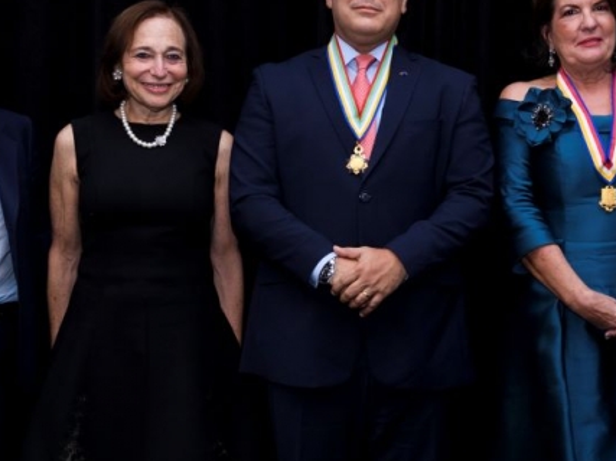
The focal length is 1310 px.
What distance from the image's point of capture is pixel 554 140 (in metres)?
3.03

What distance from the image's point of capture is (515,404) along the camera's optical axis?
10.1ft

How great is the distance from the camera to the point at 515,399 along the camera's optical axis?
3.09 metres

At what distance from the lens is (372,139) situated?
9.85 feet

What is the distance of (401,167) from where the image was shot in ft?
9.76

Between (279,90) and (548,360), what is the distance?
34.9 inches

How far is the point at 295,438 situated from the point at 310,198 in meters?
0.55

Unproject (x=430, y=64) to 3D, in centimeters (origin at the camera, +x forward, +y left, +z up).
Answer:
(311, -29, 40)

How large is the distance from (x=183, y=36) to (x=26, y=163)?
0.49m

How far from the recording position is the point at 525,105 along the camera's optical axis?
10.1 ft

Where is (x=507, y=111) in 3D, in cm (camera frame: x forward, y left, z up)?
(313, -48, 29)

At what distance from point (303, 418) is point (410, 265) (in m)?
0.43

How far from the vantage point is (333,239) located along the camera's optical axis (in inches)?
117

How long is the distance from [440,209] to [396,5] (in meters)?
0.51

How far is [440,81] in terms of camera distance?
3.06 m

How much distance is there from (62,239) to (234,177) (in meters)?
0.48

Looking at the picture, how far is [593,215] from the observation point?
9.76 feet

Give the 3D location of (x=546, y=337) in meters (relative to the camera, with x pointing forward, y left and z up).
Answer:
(3.03, -0.55, -0.25)
